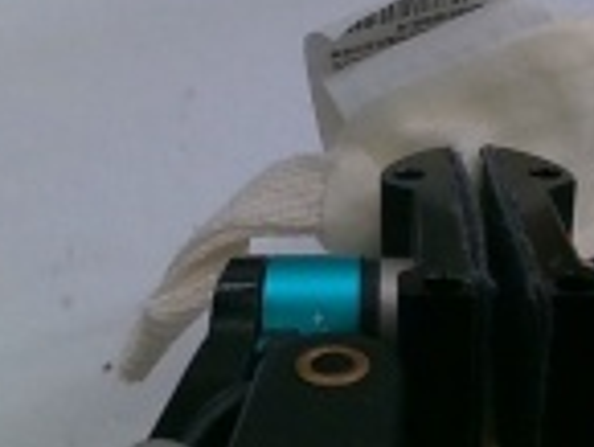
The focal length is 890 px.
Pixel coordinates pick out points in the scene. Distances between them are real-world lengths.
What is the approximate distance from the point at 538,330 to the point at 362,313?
0.016 m

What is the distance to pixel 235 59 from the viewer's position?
0.228m

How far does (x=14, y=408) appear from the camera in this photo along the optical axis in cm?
16.8

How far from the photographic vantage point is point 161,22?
0.775ft

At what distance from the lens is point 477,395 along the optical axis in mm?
79

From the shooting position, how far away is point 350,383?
69mm

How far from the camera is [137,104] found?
0.710 ft

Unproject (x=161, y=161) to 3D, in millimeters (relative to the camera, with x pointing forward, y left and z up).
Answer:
(206, 30, 14)

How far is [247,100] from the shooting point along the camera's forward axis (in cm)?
21.9

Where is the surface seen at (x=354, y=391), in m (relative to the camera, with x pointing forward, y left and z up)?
(0.068, -0.005, -0.013)

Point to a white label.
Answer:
(428,18)

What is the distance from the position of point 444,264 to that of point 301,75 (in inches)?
5.92

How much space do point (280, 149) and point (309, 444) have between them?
150mm

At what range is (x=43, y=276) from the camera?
0.185 metres
